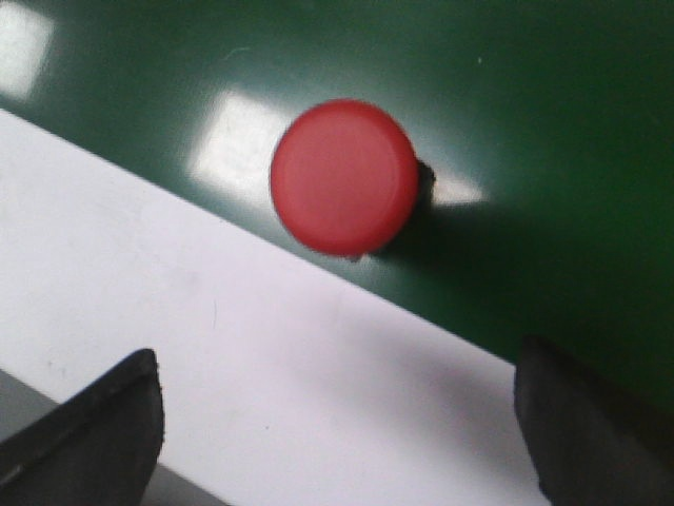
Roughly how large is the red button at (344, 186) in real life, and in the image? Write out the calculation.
Physical size: about 3.1 cm
Edges: (344, 99), (344, 255)
Apparent size = 255 - 99 = 156 px
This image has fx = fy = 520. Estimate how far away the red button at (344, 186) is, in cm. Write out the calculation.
Depth = focal length * physical size / apparent size = 520 * 3.1 / 156 = 10.3 cm
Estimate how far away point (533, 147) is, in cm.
18.7
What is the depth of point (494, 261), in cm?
19.2
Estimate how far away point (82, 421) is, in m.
0.08
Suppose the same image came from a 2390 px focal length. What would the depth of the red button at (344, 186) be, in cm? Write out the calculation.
Depth = focal length * physical size / apparent size = 2390 * 3.1 / 156 = 47.5 cm
